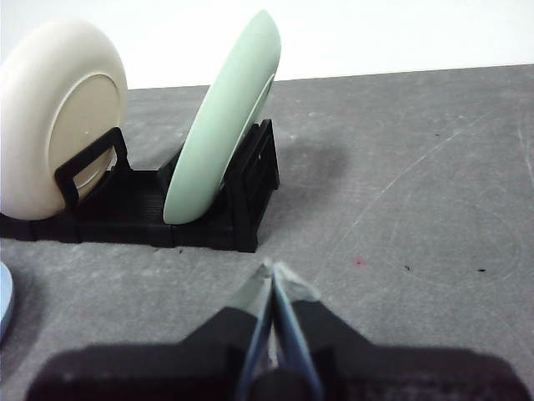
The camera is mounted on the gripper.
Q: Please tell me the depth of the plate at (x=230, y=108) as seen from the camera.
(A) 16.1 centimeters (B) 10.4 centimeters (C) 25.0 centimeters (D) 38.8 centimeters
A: (C)
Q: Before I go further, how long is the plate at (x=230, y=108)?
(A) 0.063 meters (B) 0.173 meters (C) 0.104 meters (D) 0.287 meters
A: (B)
